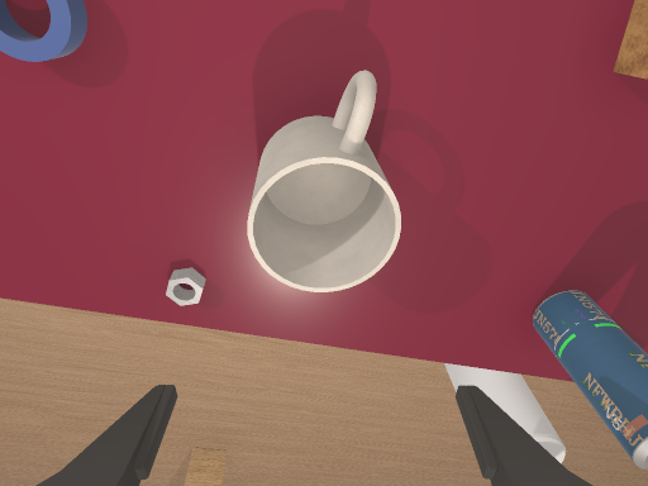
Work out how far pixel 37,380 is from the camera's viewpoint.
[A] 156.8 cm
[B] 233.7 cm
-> A
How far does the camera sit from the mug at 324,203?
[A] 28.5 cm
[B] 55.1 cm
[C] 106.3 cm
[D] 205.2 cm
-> A
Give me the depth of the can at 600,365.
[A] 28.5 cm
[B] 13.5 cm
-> A
